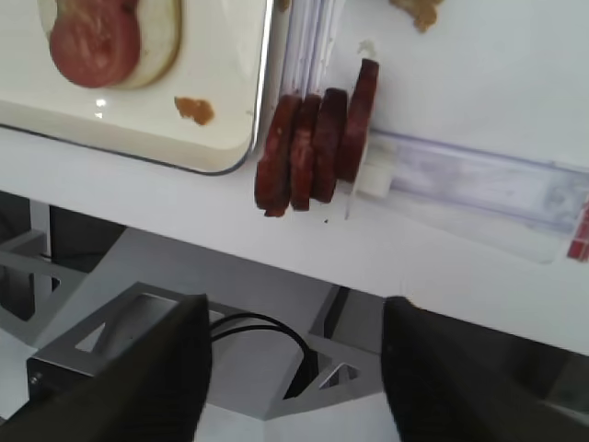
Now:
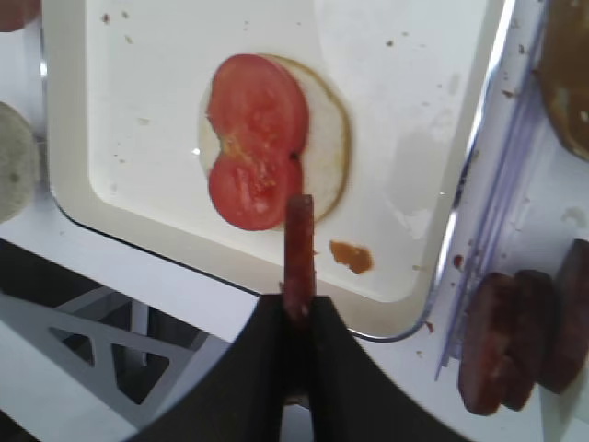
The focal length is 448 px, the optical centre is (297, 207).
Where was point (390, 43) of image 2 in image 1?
out of view
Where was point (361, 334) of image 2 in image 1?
[205, 172]
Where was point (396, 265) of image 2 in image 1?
[234, 113]
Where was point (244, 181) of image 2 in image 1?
[83, 38]
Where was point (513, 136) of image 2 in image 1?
out of view
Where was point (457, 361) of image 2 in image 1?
hidden
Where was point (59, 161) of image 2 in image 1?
out of view
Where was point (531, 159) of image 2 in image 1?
[330, 0]
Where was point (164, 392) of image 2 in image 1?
[53, 312]
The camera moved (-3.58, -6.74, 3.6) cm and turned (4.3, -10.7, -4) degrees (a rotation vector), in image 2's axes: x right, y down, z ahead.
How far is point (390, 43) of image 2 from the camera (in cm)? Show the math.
Match in image 1: out of view, so can't triangulate
Estimated depth ~ 21.3 cm
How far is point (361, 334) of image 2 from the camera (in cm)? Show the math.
Match in image 1: (205, 172)
Lens distortion: small
With the camera's turn undone = (205, 172) rotated by (-4.3, 10.7, 4) degrees = (291, 203)
Shift in y = 203 - 334 = -131 px
Pixels from centre = 203 - 207 = -4 px
Depth = (focal length * move down - pixels from centre * move ahead) / shift = (448 * (-6.74) - (-4) * 3.6) / (-131) = (-3019.52 - (-14.4)) / (-131) = -3005.12 / (-131) = 22.9 cm
